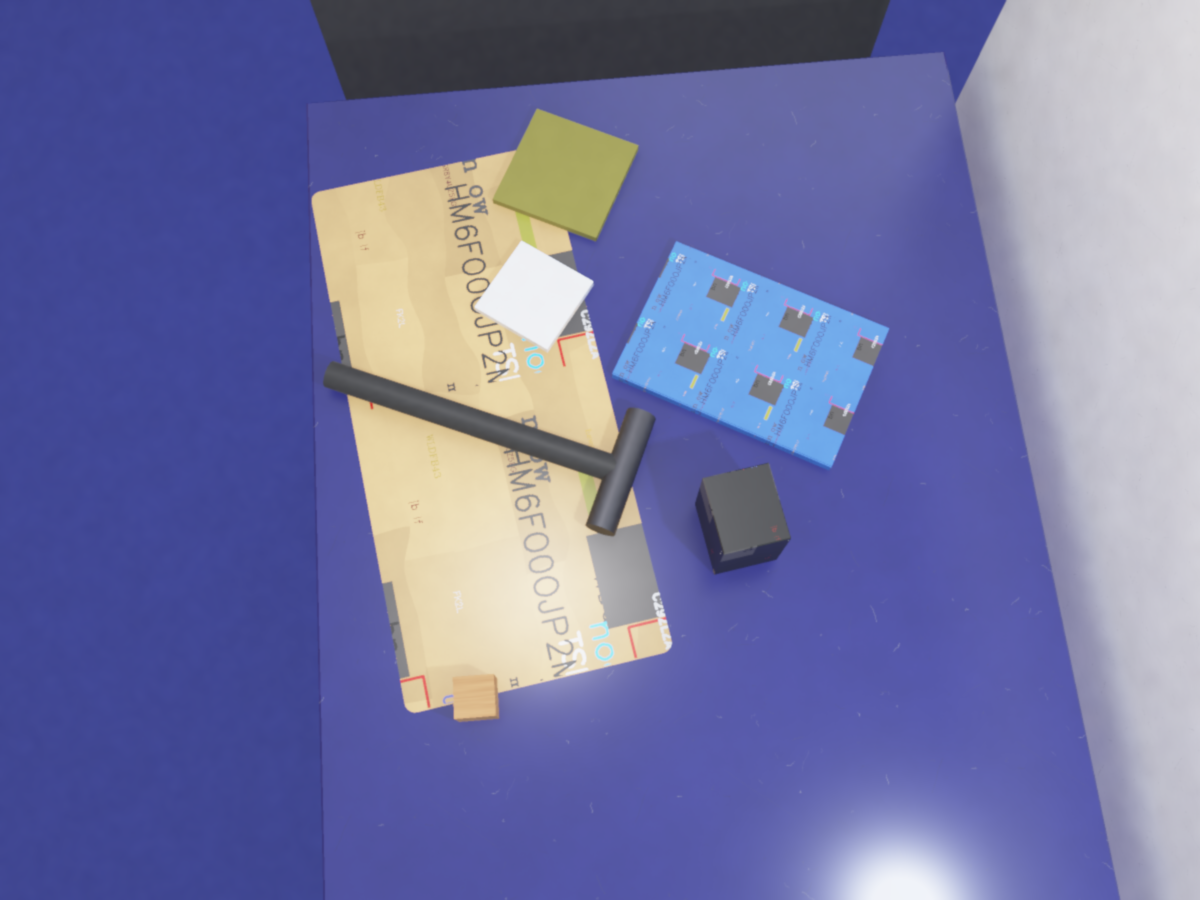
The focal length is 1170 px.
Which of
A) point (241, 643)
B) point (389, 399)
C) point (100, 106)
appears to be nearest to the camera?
point (389, 399)

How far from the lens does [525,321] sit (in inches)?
41.66

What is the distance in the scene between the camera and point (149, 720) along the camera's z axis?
1785 millimetres

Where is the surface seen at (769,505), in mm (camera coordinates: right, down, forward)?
(134, 44, 930)

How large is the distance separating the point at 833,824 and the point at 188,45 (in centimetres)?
184.0

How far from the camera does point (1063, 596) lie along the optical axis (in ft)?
3.584

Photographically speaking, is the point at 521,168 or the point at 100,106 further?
the point at 100,106

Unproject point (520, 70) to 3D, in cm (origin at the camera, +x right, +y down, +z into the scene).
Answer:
(-9.5, -45.5, 140.7)

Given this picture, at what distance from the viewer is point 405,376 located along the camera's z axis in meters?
1.052

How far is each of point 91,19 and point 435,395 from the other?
1565 mm

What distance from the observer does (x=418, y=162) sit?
1116 millimetres

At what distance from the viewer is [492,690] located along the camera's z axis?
93.8cm

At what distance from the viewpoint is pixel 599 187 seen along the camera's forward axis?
109.8cm

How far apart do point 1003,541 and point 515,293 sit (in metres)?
0.481

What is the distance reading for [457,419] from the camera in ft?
3.328

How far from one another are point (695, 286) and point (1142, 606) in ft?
1.509

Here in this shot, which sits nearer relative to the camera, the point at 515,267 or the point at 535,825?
the point at 535,825
